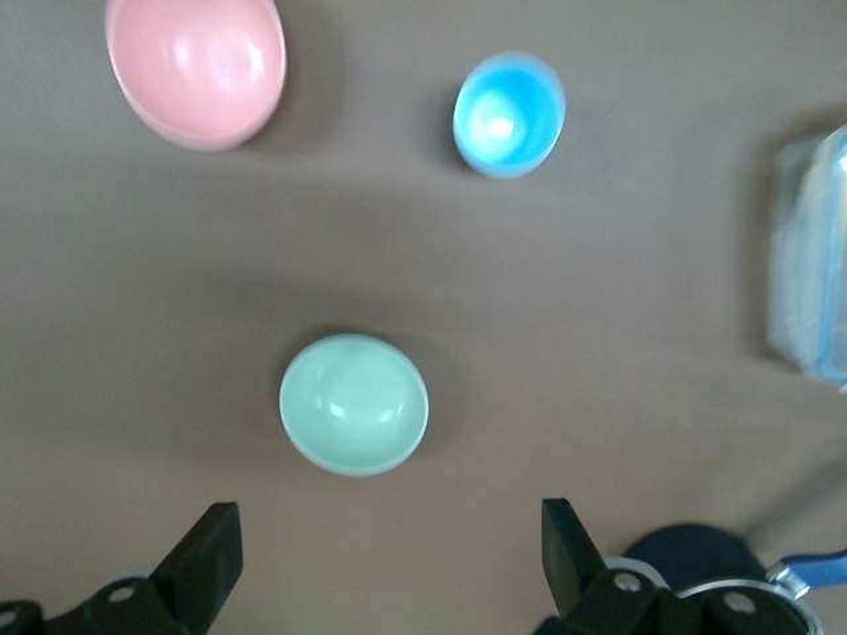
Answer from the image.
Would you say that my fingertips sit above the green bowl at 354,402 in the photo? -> no
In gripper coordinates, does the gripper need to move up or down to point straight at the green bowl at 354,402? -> down
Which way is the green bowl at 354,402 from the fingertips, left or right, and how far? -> 0.059 m to the left
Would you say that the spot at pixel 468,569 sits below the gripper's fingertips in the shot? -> yes
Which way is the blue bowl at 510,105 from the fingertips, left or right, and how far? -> 0.083 m to the right
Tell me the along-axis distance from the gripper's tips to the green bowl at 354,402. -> 0.345 m
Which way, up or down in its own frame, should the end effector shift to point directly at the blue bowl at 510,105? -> up
